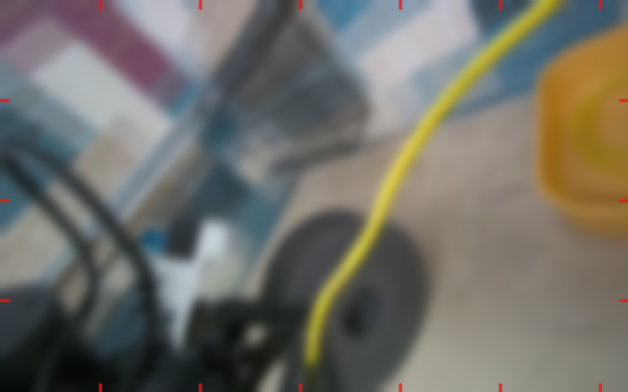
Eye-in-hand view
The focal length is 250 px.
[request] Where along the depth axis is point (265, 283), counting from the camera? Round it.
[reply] 28 cm
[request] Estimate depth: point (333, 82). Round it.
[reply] 63 cm
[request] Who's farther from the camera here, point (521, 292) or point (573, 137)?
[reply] Point (573, 137)
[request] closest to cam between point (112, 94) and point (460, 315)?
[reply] Point (460, 315)
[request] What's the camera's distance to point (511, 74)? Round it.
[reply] 46 cm
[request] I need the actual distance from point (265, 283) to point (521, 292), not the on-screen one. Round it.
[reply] 28 cm
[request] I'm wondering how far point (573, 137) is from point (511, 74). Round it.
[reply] 18 cm
